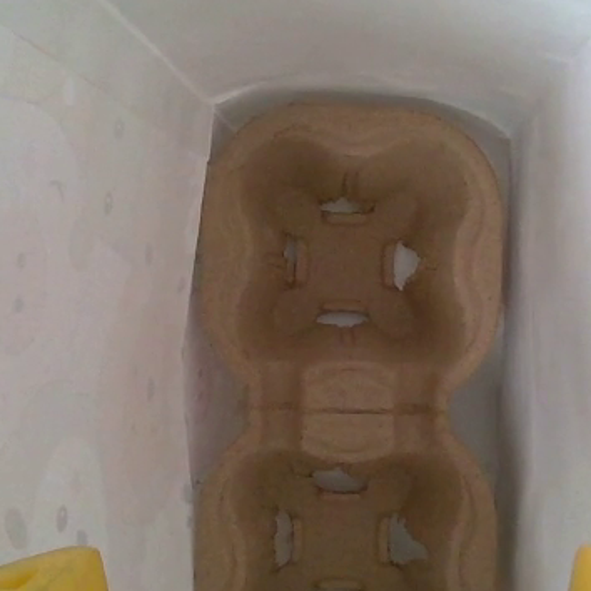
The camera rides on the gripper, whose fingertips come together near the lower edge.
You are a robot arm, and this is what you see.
Input: Going 40 cm along the direction the fingers point: short of the brown pulp cup carrier still?
Output: no
Input: Where does the brown pulp cup carrier sit laterally compared with the fingertips (centimeters)?
Output: Around 0.6 cm right.
